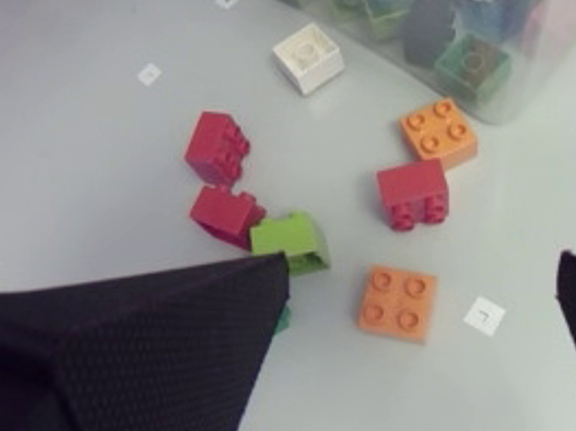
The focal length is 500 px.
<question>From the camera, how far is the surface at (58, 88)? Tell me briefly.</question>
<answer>It's 0.384 meters away.</answer>
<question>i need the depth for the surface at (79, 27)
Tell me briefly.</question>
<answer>Around 0.411 meters.</answer>
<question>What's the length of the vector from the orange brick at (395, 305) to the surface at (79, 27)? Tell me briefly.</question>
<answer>About 0.372 meters apart.</answer>
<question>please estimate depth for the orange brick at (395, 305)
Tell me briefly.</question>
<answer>About 0.223 meters.</answer>
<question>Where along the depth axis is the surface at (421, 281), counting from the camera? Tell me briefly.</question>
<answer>Estimated at 0.221 meters.</answer>
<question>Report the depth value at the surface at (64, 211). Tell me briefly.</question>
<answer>I'd estimate 0.329 meters.</answer>
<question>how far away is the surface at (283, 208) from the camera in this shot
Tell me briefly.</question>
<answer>The camera is 0.280 meters from the surface at (283, 208).</answer>
